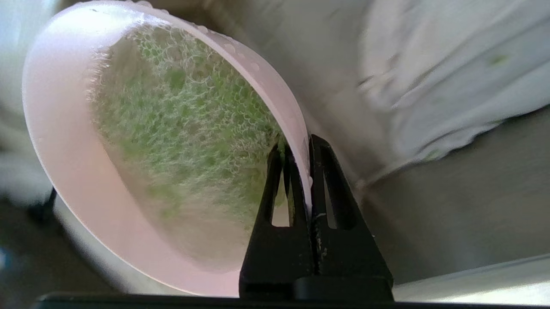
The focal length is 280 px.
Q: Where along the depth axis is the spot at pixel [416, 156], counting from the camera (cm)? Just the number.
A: 37.7
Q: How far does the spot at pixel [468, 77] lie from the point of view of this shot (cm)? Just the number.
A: 33.9
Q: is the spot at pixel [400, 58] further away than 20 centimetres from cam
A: Yes.
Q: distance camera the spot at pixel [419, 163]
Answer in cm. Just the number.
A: 37.9
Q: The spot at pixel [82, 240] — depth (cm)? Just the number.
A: 41.4
